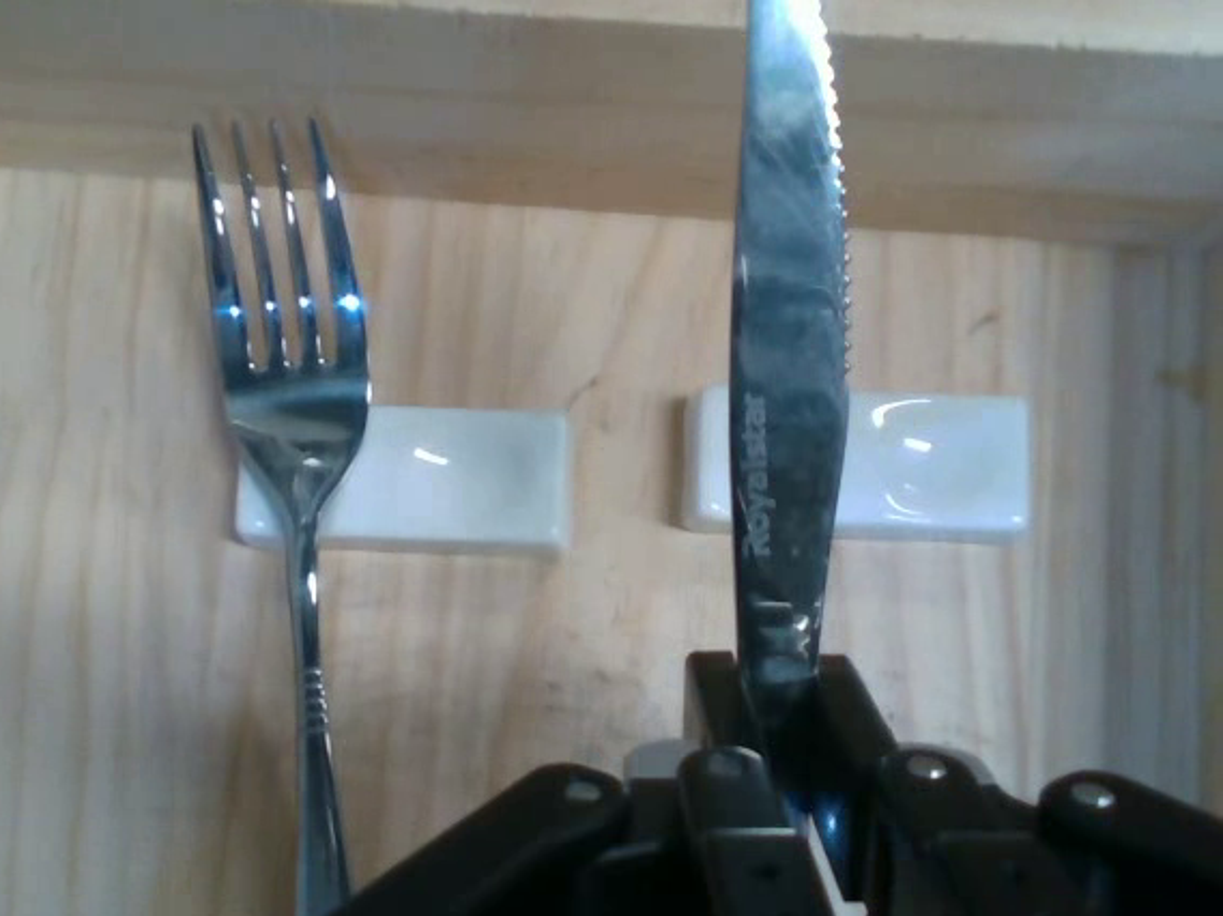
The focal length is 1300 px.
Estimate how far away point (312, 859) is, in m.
0.289
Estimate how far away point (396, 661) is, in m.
0.306
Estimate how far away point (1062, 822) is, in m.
0.132
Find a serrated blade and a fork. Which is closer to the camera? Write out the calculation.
Serrated blade: at (789, 216), depth ~ 16.0 cm
Fork: at (299, 413), depth ~ 29.2 cm
Compare the depths: 16.0 < 29.2
Closer: serrated blade
